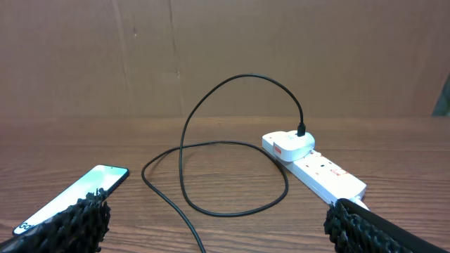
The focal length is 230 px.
From the wrist camera view, how far is the phone @ [105, 176] from the fingertips (m)?
around 0.372 metres
